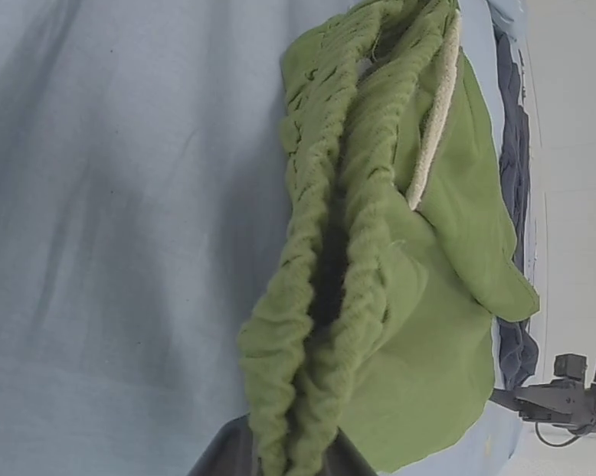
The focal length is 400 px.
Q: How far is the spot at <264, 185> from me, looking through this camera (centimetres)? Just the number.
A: 15.6
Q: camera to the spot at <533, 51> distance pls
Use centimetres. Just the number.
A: 108.4
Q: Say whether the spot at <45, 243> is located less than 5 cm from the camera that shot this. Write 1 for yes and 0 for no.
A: 0
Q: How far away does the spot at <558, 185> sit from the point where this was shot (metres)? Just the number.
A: 0.955
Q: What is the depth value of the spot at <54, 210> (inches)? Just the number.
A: 3.6
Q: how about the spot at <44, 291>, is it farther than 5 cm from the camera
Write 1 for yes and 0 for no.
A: 1
